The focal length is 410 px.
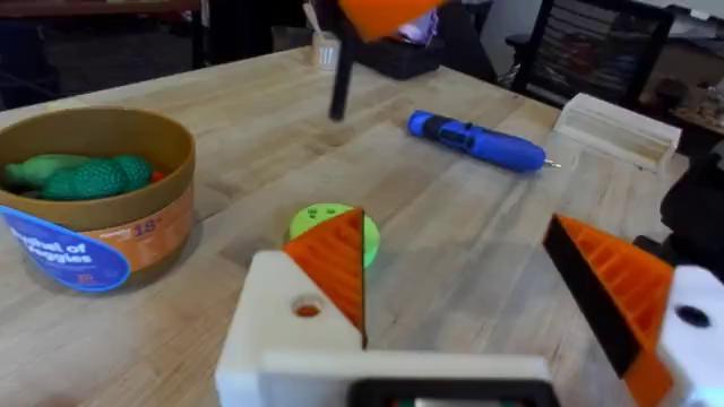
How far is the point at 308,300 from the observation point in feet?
0.346

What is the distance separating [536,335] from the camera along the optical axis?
0.372 metres

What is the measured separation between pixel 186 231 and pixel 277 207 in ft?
0.384

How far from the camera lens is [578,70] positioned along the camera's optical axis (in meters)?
1.657

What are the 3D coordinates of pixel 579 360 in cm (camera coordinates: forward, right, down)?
(35.7, 19.2, 13.2)

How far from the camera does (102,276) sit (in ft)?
1.009

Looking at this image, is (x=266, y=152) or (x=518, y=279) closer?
(x=518, y=279)

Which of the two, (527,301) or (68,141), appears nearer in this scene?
(68,141)

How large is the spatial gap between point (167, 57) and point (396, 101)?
8.087 ft

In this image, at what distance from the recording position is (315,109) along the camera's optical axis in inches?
26.35

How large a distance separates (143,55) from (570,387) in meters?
2.994

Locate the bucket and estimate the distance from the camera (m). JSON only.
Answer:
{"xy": [96, 204], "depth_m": 0.266}

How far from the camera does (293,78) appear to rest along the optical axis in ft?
2.495

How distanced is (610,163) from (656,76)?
47.17 inches

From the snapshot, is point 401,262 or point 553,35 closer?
point 401,262

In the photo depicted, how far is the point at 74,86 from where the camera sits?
2.169 m

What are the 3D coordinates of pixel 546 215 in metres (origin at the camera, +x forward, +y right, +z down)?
(0.536, 0.245, 0.010)

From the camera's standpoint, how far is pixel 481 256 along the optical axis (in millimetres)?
447

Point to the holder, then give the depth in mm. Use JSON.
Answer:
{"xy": [613, 138], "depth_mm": 731}
